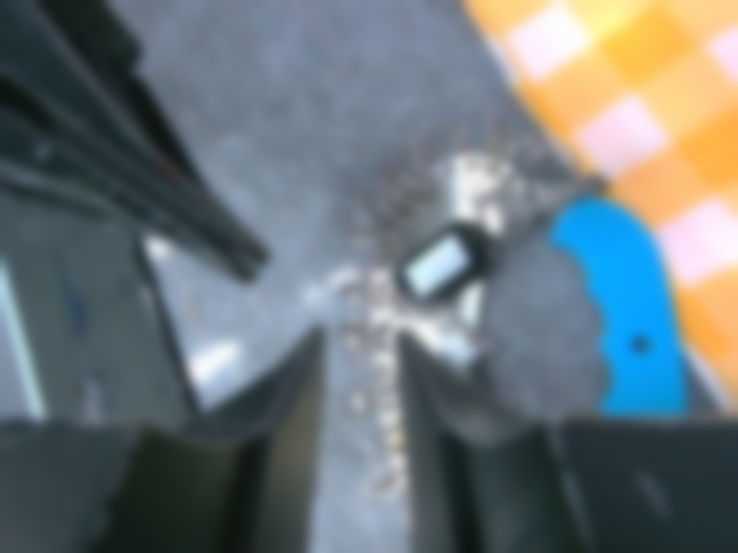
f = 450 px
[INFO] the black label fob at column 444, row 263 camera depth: 7.6 inches
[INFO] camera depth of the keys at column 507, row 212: 7.6 inches
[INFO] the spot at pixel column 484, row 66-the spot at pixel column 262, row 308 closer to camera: the spot at pixel column 484, row 66
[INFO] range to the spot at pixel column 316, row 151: 9.2 inches
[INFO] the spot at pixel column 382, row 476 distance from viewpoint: 8.3 inches
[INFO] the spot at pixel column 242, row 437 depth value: 2.7 inches
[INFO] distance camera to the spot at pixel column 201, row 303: 10.1 inches
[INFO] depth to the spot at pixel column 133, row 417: 10.6 inches
